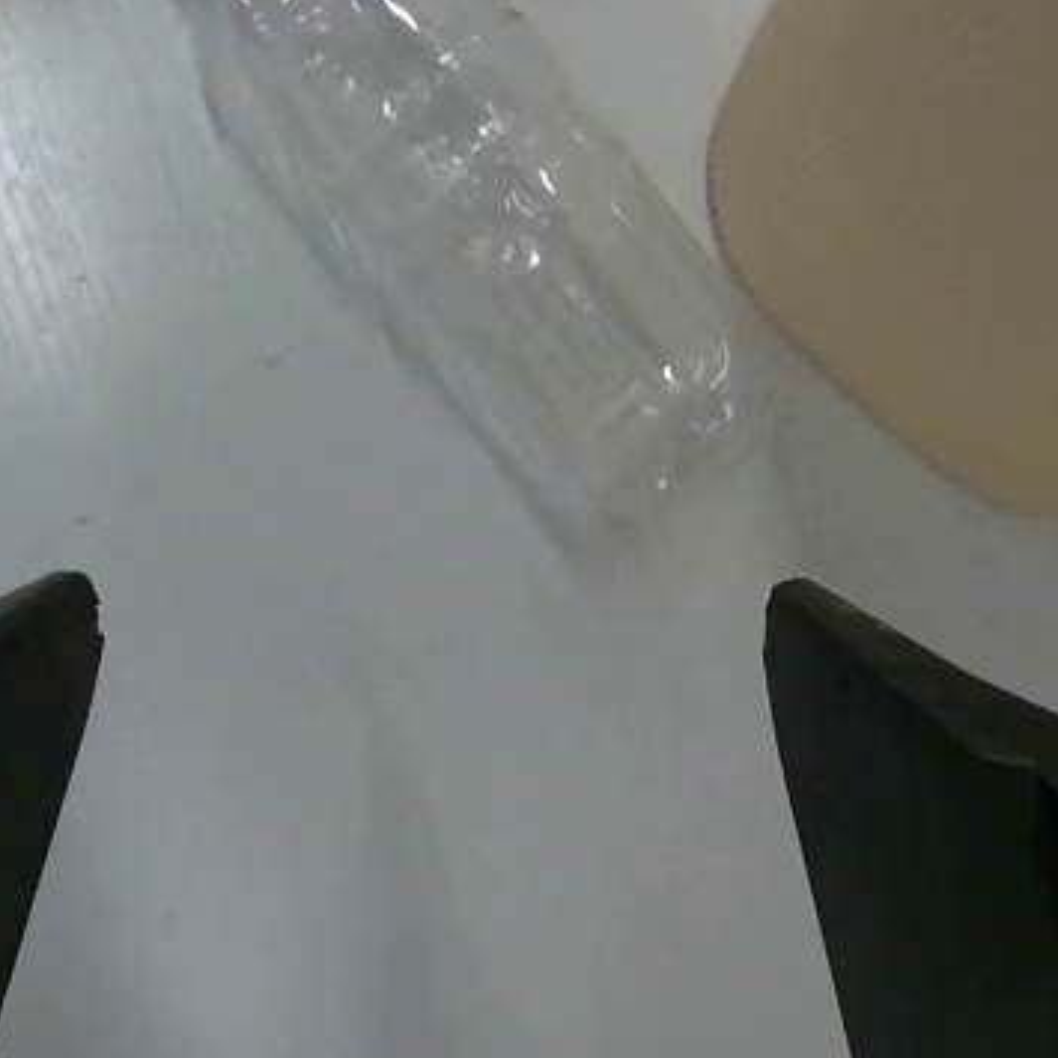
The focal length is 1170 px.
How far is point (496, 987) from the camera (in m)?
0.317
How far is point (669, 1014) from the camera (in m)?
0.335
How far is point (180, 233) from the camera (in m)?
0.299
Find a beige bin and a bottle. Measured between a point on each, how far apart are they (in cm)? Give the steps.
Beige bin: pixel (1056, 150), depth ~ 24.2 cm
Bottle: pixel (379, 84), depth ~ 31.3 cm
Difference across the image ~ 15.1 cm
Depth difference = 31.3 - 24.2 = 7.1 cm
Straight-line distance = sqrt(difference across the image**2 + depth difference**2) = sqrt(15.1**2 + 7.1**2) = 16.7 cm
